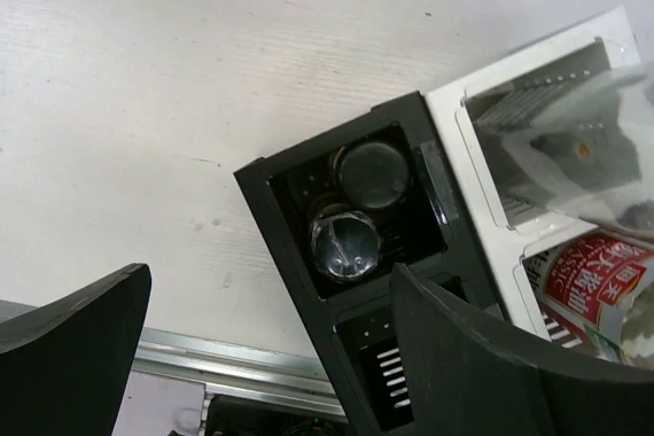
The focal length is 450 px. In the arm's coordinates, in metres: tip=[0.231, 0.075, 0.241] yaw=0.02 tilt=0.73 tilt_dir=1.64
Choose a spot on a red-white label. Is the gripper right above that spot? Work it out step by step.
Red-white label: at (598, 269)
Spot straight below the gripper: (284, 223)
Gap right in the image ≈ 0.161 m
Gap up in the image ≈ -0.018 m
Image right, in the arm's axes = (cos(yaw), sin(yaw)) = (cos(0.02), sin(0.02)) = (1.000, 0.020)
Image up, in the arm's axes = (-sin(yaw), cos(yaw)) = (-0.020, 1.000)
Move = gap right × image right + gap up × image up = 0.161 × (1.000, 0.020) + (-0.018) × (-0.020, 1.000) = (0.161, -0.015) m
New position = tip + move = (0.231, 0.075) + (0.161, -0.015) = (0.392, 0.060) m
Length of the move = √(0.161² + (-0.015)²) = 0.162 m
Lined up (within 0.02 m)? 0.162 ≥ 0.02, so no
